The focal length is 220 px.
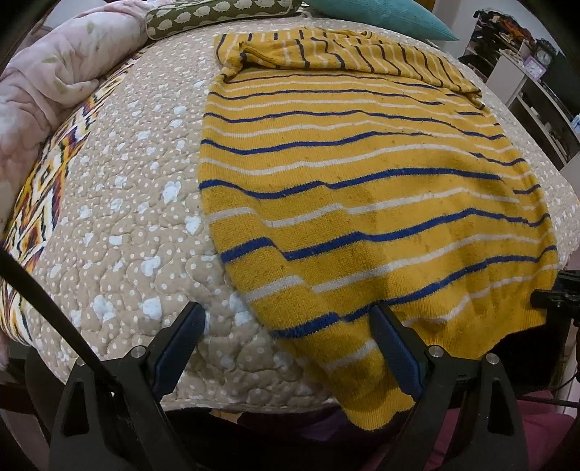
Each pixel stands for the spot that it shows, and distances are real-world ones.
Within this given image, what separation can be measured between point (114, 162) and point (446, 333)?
0.295 meters

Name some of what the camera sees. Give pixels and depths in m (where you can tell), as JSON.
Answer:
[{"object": "teal cushion", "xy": [381, 14]}, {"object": "yellow knit sweater", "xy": [355, 188], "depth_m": 0.132}, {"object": "beige dotted quilt", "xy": [137, 202], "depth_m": 0.137}, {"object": "olive pillow", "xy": [217, 14]}, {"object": "pink floral duvet", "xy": [54, 73]}]

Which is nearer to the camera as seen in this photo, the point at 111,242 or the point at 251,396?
the point at 251,396

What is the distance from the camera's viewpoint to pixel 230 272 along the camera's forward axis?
4.18 inches

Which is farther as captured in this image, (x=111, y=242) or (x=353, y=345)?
(x=111, y=242)

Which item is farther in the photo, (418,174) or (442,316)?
(418,174)

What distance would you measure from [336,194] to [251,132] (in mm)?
84

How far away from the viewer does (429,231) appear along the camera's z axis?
0.399ft

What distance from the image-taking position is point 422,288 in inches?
4.19

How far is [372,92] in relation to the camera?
0.183 meters

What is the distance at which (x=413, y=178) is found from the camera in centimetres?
13.4

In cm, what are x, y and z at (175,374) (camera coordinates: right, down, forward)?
(-4.5, 5.2, 6.9)

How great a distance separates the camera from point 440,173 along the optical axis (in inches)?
5.29

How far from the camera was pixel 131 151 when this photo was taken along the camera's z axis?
0.160 m

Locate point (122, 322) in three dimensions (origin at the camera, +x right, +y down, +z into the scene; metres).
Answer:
(-0.099, 0.047, 0.100)

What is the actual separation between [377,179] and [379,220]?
30 mm

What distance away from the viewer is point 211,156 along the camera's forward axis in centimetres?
13.6

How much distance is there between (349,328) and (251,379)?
0.058 metres
